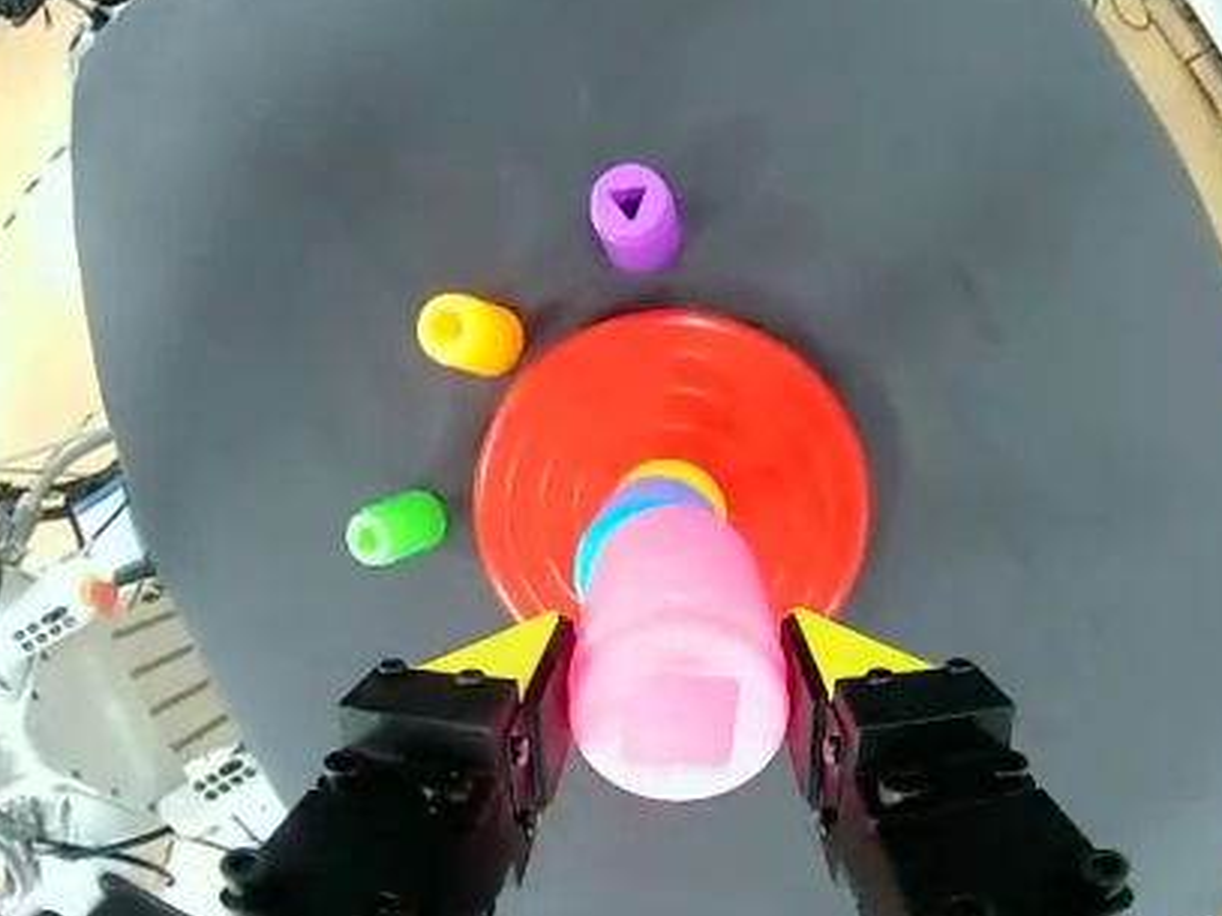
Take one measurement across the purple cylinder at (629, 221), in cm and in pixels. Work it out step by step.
True span ≈ 3.1 cm
Edge pixels: (598, 237), (673, 199)
Span in the image = √((673 - 598)² + (237 - 199)²) = 84 px
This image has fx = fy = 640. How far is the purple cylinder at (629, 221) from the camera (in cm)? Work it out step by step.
Distance = focal length × true span / span in the image = 640 × 3.1 / 84 = 23.6 cm
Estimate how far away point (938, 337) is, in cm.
27.5
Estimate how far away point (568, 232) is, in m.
0.28
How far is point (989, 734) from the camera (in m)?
0.07
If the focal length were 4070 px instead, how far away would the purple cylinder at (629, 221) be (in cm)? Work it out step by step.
Distance = focal length × true span / span in the image = 4070 × 3.1 / 84 = 150.2 cm
